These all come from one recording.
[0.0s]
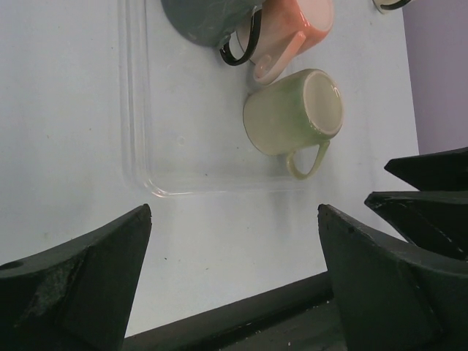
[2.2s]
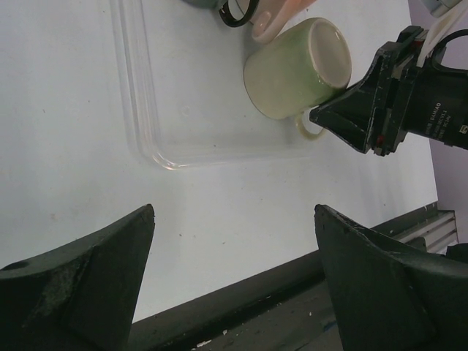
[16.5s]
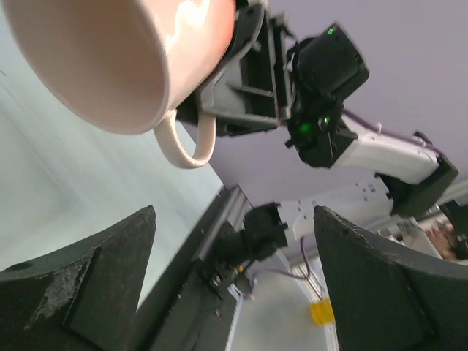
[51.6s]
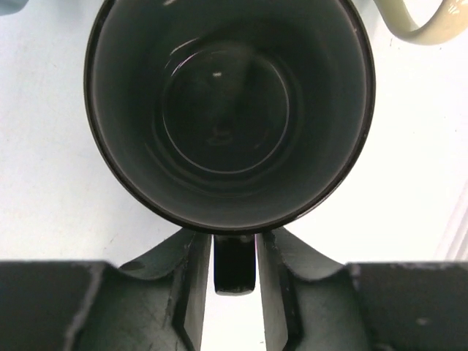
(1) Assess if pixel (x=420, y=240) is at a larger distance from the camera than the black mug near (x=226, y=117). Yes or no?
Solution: yes
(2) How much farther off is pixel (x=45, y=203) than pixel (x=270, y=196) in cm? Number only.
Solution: 5.8
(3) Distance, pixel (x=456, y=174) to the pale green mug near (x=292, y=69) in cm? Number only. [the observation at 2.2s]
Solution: 63.4
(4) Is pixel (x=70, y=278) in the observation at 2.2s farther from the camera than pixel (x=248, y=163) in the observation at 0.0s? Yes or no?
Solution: no
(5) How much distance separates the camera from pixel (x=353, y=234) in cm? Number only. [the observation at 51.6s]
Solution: 19.1
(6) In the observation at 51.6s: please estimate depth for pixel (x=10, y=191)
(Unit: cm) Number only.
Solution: 17.1
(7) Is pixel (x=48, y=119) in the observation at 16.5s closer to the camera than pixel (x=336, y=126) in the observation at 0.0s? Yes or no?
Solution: no
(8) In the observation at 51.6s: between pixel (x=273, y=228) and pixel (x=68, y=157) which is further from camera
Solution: pixel (x=68, y=157)
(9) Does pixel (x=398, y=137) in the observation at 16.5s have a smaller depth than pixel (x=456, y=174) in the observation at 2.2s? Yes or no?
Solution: yes
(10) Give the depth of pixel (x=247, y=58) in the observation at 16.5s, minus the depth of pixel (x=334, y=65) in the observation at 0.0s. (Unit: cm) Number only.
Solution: -25.6
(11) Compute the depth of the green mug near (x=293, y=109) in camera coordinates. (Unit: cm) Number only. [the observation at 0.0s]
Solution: 29.7
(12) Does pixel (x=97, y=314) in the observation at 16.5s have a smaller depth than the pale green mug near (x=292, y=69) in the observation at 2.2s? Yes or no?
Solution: yes
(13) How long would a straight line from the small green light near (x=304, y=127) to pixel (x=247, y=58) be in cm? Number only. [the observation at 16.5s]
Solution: 13.4
